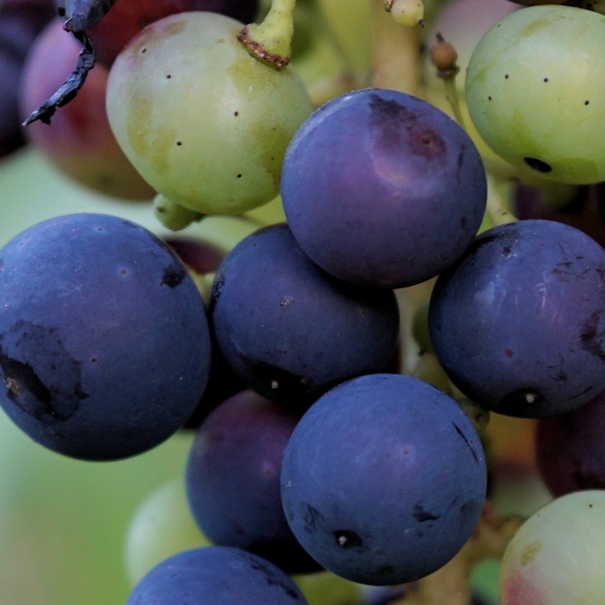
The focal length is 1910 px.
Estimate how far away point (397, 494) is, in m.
0.113
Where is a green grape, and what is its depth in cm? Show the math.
Pixel: (204, 113)
Opposite edges: (139, 32), (273, 195)
Apparent span = √((273 - 139)² + (195 - 32)²) = 211 px
Actual span ≈ 1.4 cm
Distance from the camera = focal length × actual span / apparent span = 1910 × 1.4 / 211 = 12.7 cm
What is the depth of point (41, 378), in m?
0.115
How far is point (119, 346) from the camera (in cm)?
11.6
